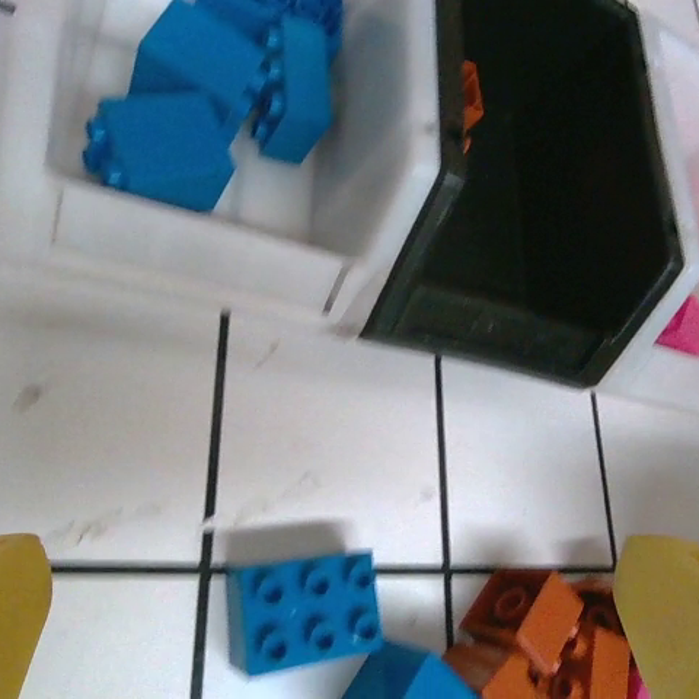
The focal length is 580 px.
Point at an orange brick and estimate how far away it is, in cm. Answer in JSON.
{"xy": [552, 618], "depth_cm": 21.0}
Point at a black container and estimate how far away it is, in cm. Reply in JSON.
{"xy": [533, 275], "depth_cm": 29.4}
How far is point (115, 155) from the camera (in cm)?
18.6
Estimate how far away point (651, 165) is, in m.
0.25
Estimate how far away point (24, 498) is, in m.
0.17
